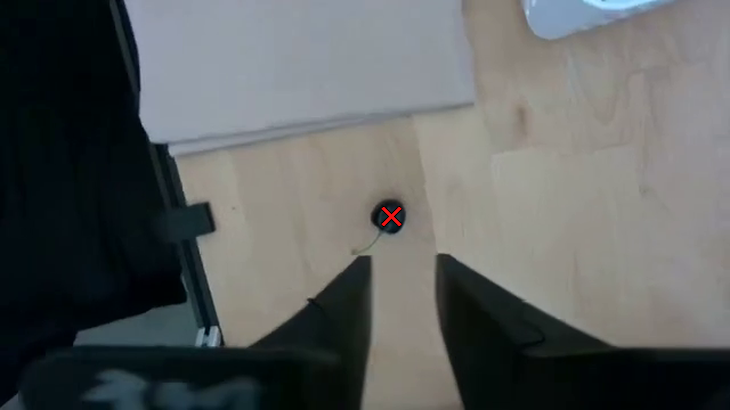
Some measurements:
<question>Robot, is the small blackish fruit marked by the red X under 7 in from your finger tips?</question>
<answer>Yes.</answer>
